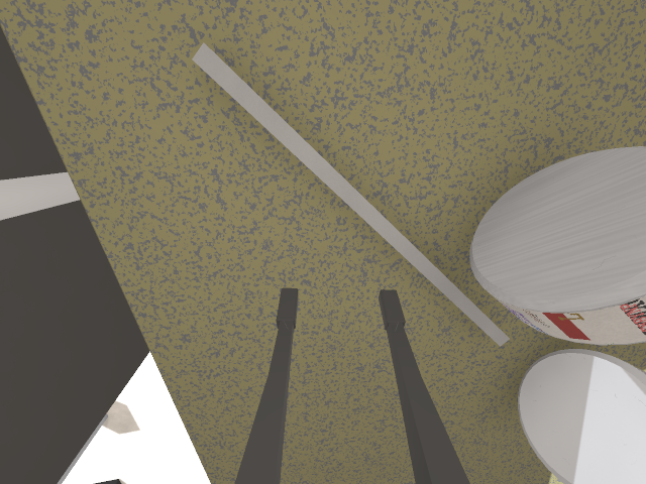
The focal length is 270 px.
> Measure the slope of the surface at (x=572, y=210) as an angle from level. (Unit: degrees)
90
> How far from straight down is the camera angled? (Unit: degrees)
21
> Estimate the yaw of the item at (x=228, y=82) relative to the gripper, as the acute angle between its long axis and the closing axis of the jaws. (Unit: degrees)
41
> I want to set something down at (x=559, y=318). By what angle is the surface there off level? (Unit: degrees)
52
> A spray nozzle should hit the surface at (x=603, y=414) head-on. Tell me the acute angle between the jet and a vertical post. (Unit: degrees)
90
